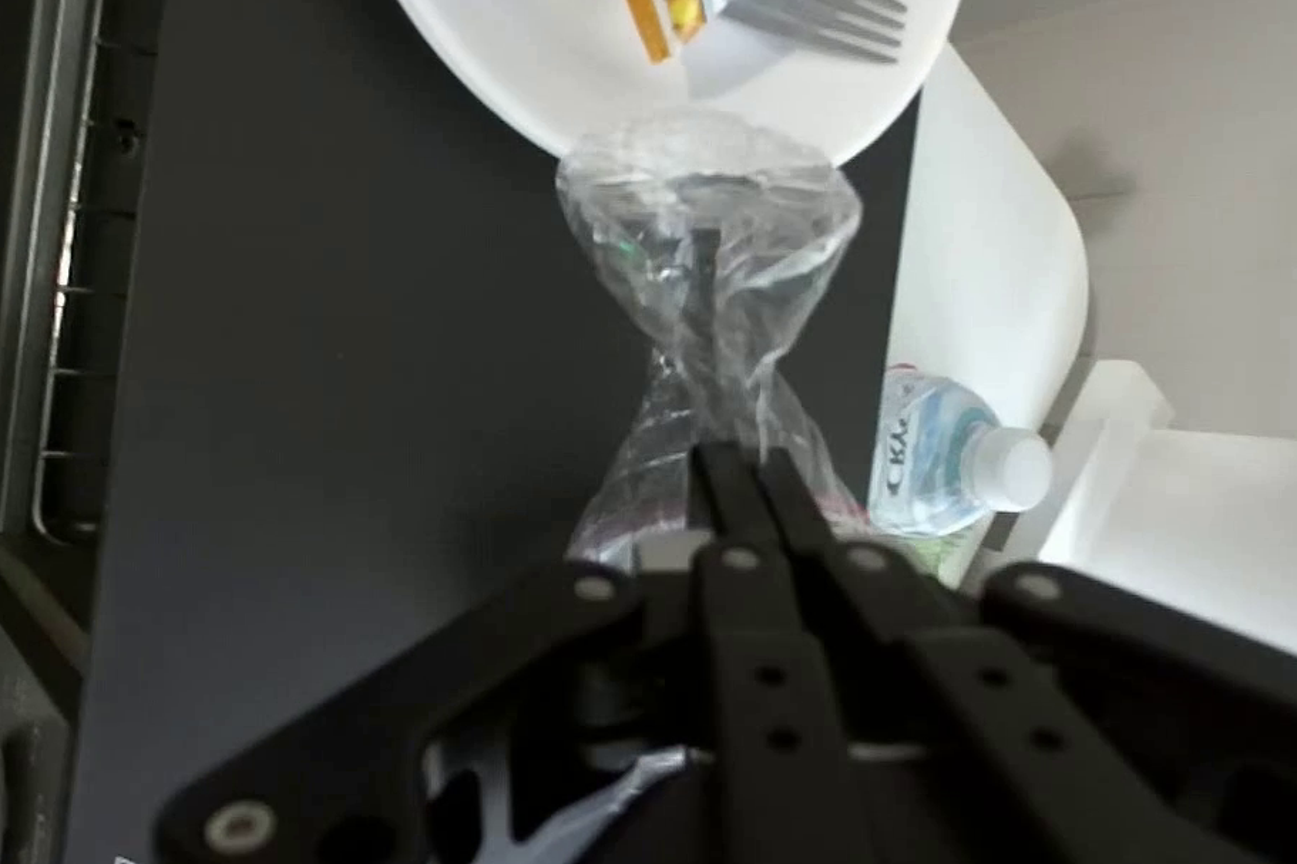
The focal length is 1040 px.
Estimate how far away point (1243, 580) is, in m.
0.56
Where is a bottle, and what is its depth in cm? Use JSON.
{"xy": [958, 464], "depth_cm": 36.7}
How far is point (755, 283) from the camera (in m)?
0.17
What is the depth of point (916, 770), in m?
0.10
